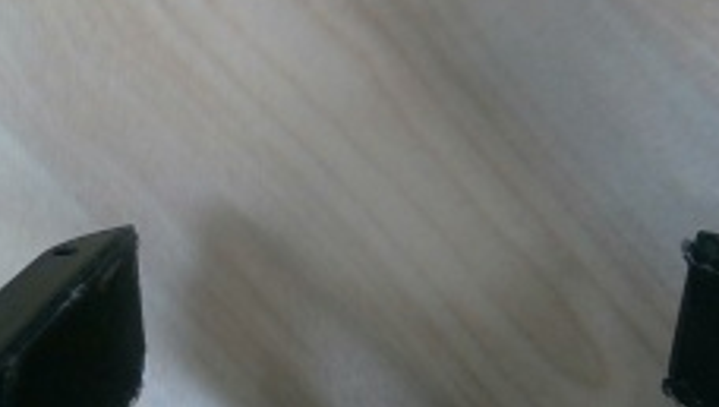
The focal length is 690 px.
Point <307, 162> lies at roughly 12.1 centimetres from the camera.
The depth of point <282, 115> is 12.1 centimetres.
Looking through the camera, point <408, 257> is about 12.0 centimetres away.
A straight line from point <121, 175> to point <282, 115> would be 3.0 centimetres long.
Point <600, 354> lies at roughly 12.0 centimetres from the camera.
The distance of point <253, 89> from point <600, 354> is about 7.6 centimetres.
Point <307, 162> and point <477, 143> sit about 3.0 centimetres from each other.
